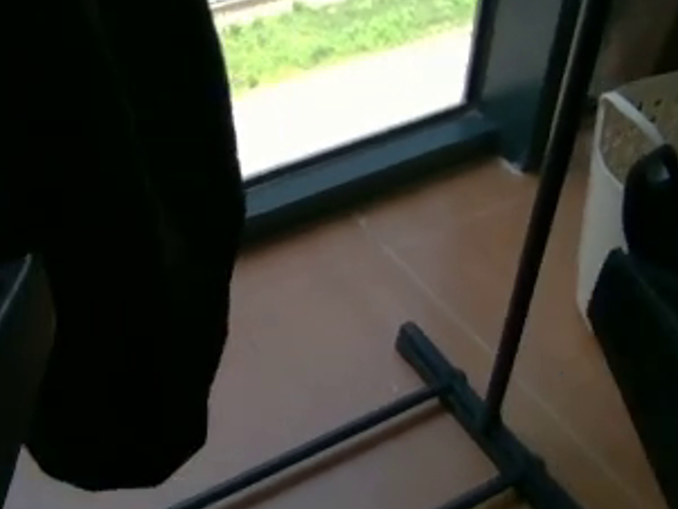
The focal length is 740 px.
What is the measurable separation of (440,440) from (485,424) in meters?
0.076

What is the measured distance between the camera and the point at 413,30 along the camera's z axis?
1.526 metres

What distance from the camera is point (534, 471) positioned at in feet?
3.318

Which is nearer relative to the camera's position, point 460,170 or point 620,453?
point 620,453

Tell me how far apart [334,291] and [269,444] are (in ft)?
1.209

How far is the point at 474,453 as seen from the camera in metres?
1.078

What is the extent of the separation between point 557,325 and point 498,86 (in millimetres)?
594

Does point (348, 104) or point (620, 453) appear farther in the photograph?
point (348, 104)

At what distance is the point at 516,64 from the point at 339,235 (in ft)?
1.669

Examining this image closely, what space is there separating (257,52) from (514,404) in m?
0.762

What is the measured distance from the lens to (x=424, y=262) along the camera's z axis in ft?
4.696

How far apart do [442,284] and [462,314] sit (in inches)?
3.32

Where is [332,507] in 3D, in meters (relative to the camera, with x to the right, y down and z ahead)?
(-0.010, 0.352, 1.001)

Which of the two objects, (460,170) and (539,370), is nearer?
(539,370)

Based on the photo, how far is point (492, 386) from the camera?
1029 mm

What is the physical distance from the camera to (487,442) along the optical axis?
106.8 centimetres

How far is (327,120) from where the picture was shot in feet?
4.971

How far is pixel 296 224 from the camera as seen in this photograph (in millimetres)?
1502

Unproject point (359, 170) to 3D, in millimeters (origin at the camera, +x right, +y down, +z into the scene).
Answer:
(38, -171, 1539)

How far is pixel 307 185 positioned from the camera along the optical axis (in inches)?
58.96

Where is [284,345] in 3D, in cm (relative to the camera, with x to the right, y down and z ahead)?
(-9.4, 15.7, 125.3)
